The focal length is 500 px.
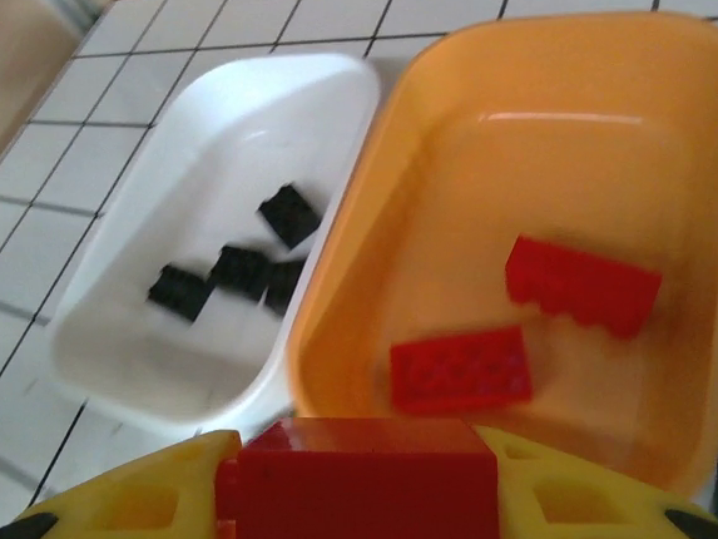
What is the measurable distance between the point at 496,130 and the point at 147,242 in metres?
0.246

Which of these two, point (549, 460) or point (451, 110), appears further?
point (451, 110)

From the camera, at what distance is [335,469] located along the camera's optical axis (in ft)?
0.198

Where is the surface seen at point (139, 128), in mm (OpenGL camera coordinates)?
(-209, 134, -465)

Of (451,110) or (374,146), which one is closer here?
(374,146)

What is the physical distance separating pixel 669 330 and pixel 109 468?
323mm

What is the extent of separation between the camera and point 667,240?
0.252 m

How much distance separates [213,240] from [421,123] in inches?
6.67

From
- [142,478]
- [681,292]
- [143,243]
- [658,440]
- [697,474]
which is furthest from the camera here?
[143,243]

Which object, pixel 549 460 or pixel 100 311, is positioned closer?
pixel 549 460

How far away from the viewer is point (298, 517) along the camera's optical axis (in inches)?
2.34

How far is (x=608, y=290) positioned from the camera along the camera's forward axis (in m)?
0.221

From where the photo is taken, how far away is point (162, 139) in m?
0.341

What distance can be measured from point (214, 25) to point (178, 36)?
1.80 inches

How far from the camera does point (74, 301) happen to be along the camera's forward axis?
295 millimetres

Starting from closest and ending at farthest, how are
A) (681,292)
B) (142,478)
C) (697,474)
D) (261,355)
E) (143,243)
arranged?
(142,478)
(697,474)
(681,292)
(261,355)
(143,243)

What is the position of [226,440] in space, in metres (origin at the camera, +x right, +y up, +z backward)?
(-0.022, -0.029, -0.082)

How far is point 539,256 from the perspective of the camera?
23.7 centimetres

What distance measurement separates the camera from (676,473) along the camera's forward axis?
161 mm

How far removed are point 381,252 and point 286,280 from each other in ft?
0.196

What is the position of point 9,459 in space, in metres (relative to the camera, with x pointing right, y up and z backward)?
(-0.243, -0.132, -0.331)

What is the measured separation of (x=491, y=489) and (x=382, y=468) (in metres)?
0.015

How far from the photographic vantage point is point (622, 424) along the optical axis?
221mm
